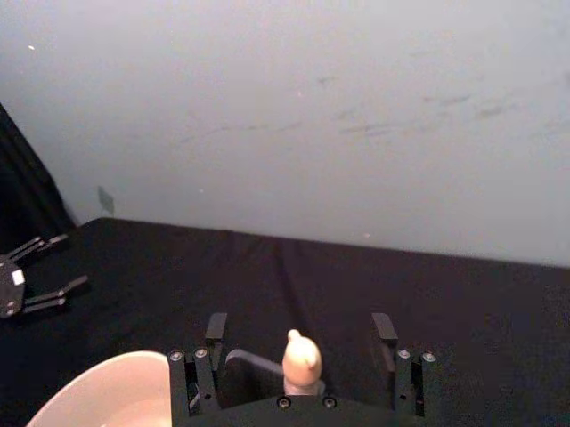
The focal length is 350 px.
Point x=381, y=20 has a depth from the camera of 32.2 cm.
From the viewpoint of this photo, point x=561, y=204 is 32.9 cm away.
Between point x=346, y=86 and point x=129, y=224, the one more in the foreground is point x=346, y=86.
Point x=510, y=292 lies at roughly 34.0 cm from the camera.
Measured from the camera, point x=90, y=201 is 84.2 cm away.
